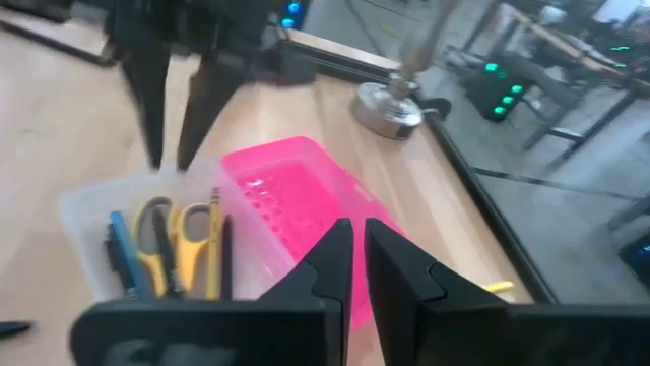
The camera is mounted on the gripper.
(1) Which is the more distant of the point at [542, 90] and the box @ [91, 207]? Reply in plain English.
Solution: Between the point at [542, 90] and the box @ [91, 207], the one lying at greater depth is the point at [542, 90].
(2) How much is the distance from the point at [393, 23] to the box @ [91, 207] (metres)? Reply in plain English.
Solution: The point at [393, 23] and the box @ [91, 207] are 4.61 m apart.
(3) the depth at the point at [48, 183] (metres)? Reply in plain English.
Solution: The distance between the lens and the point at [48, 183] is 0.29 m.
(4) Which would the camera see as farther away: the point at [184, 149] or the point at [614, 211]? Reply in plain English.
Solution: Between the point at [184, 149] and the point at [614, 211], the one lying at greater depth is the point at [614, 211].
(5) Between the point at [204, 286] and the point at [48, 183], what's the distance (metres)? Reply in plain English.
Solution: The direct distance between the point at [204, 286] and the point at [48, 183] works out to 0.17 m.
